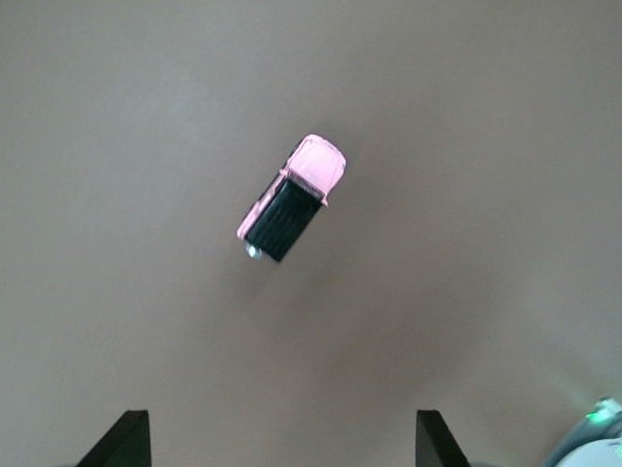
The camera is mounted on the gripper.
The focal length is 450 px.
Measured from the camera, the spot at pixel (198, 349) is 478mm away.
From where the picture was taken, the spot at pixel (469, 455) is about 559mm away.
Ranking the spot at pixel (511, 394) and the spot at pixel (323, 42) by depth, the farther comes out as the spot at pixel (511, 394).
